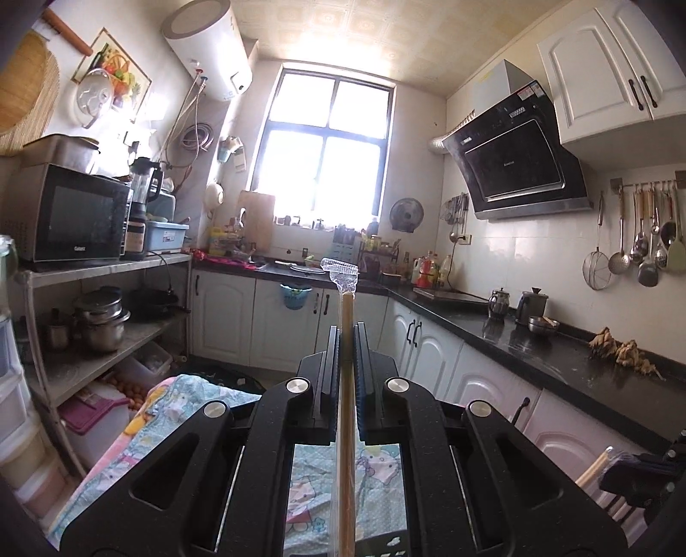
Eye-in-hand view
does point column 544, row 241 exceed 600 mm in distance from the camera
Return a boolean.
true

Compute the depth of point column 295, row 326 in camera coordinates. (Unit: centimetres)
approx. 158.1 cm

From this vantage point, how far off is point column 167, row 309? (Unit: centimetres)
approx. 121.6 cm

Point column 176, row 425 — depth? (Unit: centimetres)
approx. 36.8 cm

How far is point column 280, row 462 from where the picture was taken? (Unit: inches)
approx. 1.9 in

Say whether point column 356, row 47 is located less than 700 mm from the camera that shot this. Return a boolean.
false

